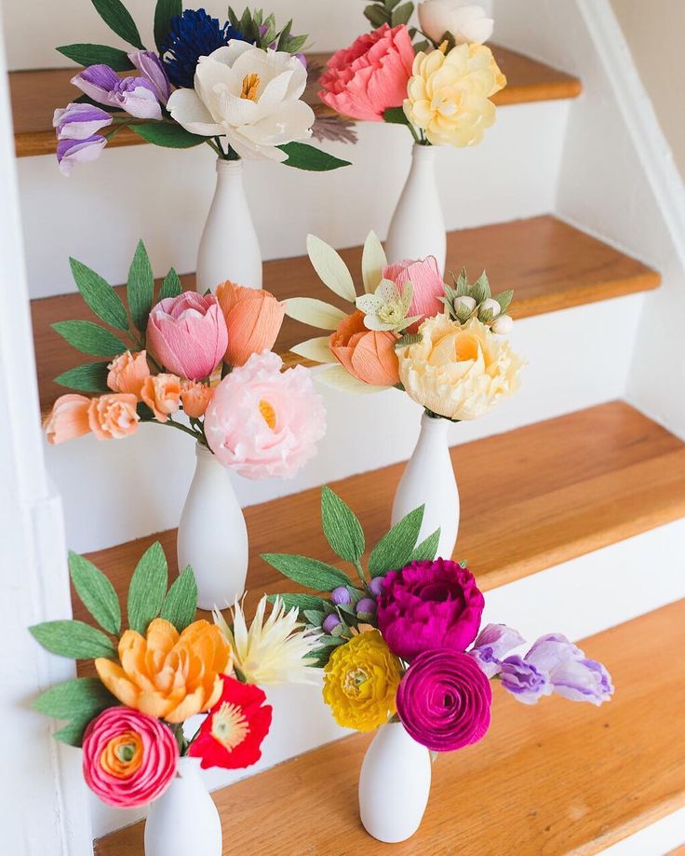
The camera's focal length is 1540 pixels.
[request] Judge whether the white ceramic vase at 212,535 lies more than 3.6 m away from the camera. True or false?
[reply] False.
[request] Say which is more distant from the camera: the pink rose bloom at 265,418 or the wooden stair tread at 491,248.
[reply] The wooden stair tread is further away.
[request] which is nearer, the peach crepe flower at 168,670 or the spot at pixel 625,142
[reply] the peach crepe flower at 168,670
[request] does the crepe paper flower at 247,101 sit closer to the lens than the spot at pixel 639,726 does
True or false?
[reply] True.
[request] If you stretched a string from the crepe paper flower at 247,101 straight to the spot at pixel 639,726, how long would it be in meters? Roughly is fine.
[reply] Just about 0.9 m.
